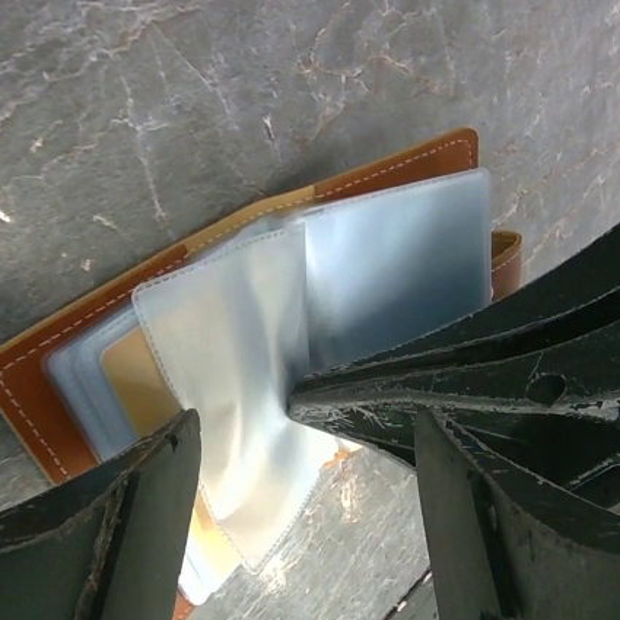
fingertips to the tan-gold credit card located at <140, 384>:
43 mm
